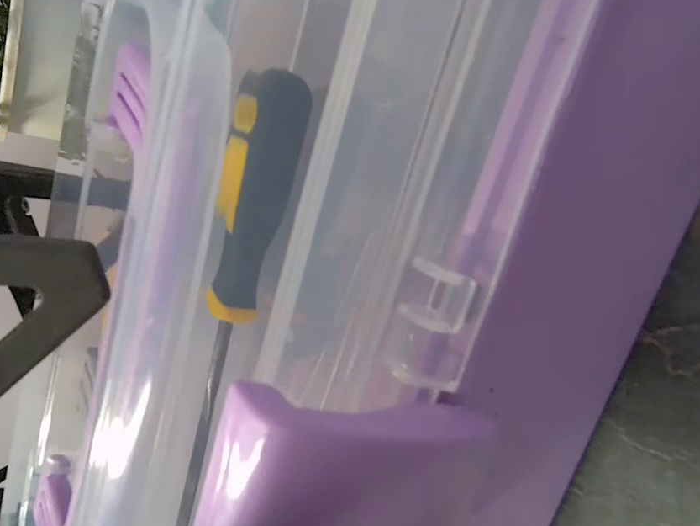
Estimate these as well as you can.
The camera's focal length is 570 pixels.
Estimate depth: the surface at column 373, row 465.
It's about 0.089 meters away.
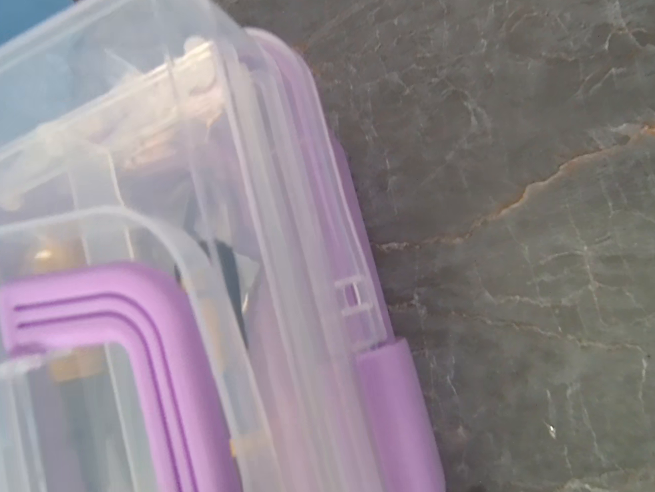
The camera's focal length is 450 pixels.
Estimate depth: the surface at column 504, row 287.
It's about 0.195 meters away.
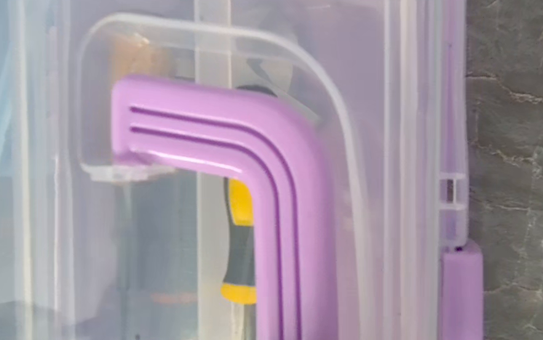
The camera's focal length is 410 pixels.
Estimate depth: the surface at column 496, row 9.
It's about 0.179 meters away.
